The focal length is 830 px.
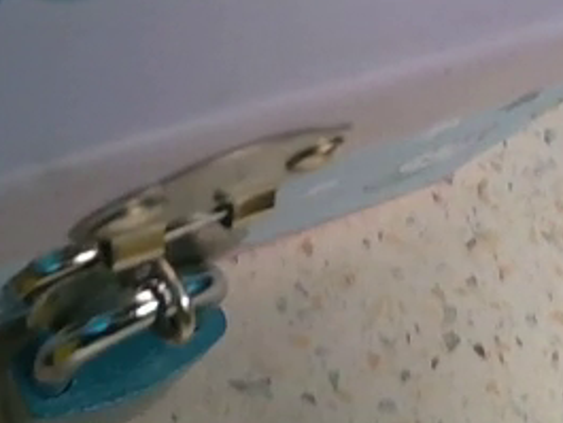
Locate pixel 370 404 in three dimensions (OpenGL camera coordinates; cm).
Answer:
(1.4, -3.0, -13.0)

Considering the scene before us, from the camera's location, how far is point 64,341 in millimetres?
86

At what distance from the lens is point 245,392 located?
0.12 meters

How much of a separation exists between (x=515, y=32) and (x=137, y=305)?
0.149ft

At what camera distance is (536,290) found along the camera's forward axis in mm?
152

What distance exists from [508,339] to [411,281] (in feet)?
0.07

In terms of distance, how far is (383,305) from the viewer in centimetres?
13.8

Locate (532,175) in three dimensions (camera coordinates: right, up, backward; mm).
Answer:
(47, 7, -162)

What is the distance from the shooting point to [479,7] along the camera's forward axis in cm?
6.6

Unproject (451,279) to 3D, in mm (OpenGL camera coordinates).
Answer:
(29, -12, -145)

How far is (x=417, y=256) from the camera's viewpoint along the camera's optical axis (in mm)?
144

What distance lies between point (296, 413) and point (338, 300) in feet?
0.07

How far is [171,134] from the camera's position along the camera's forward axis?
54mm

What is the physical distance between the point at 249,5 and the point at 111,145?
0.01 meters

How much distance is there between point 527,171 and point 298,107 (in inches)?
4.41

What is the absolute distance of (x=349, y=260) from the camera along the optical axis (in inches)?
5.42

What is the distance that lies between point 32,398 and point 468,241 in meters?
0.09

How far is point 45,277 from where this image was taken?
76 millimetres
